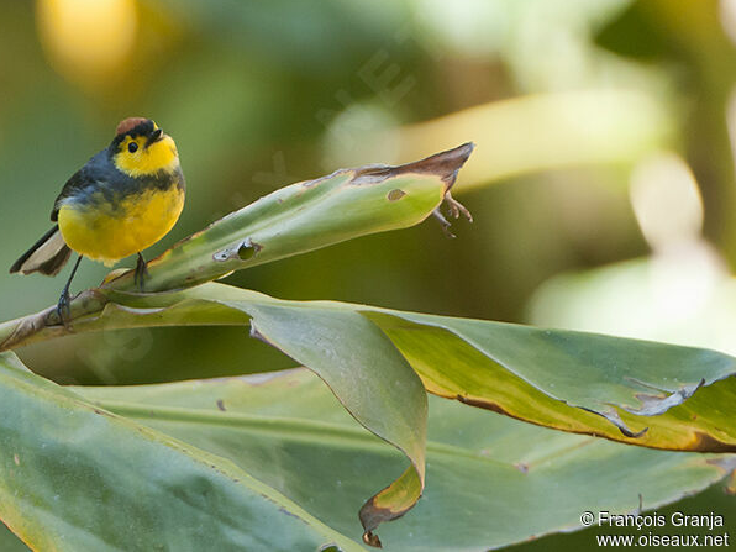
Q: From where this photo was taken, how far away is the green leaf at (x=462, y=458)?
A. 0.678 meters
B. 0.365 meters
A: A. 0.678 meters
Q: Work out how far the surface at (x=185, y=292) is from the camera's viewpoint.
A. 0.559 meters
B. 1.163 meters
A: A. 0.559 meters
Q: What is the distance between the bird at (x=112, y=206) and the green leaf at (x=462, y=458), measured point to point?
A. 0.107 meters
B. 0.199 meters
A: B. 0.199 meters
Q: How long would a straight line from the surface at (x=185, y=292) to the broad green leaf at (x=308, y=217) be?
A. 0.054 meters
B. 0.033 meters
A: A. 0.054 meters
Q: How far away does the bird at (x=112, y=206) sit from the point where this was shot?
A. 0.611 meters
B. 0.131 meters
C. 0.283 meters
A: A. 0.611 meters
